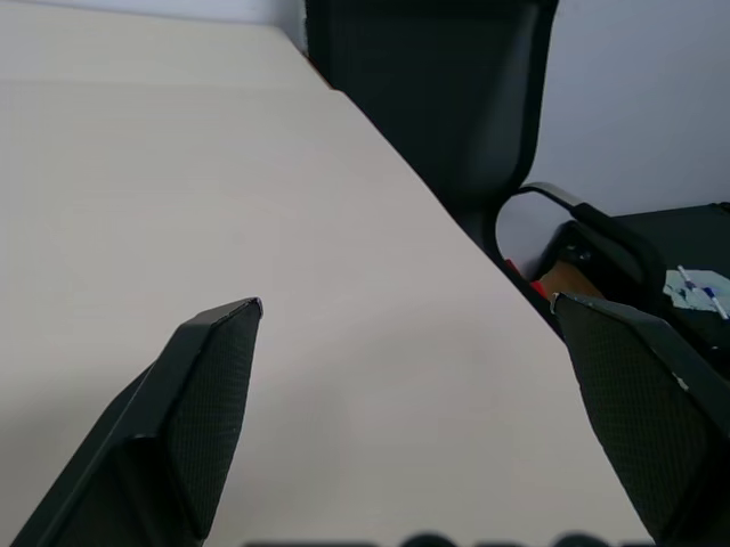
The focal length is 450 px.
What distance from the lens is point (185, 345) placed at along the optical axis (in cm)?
7.3

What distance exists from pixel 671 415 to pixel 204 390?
71 millimetres

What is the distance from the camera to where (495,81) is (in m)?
0.815

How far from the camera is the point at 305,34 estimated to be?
0.643 meters

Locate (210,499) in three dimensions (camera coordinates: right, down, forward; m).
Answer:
(-0.024, 0.037, 0.073)

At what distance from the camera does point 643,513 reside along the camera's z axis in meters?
0.072

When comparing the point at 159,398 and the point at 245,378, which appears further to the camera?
the point at 245,378

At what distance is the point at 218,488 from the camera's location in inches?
3.04

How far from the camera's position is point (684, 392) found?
0.063m

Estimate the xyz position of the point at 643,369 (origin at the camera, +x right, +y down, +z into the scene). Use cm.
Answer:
(4.6, 1.6, 7.2)

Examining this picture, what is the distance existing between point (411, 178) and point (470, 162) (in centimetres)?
51.0

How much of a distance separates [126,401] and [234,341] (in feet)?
0.079

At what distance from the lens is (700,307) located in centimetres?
86.7

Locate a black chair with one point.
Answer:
(457, 104)

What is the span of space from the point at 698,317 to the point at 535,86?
53.8cm

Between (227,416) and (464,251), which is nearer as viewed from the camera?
(227,416)

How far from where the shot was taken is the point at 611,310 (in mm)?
84

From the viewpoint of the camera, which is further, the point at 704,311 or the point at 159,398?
the point at 704,311
